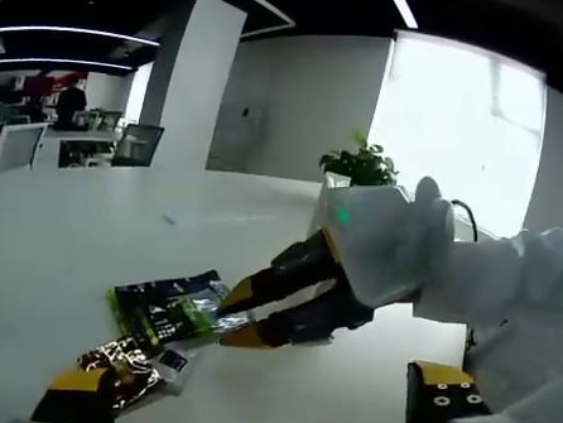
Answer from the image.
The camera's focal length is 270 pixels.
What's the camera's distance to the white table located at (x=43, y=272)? 24.1 centimetres
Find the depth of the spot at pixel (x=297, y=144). 318.7 centimetres
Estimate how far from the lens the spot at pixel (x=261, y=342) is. 19.4 centimetres
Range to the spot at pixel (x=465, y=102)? 202.6 centimetres
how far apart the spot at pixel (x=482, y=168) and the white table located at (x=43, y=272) 285.4 centimetres
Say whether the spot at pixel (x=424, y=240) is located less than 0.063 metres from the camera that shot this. nope
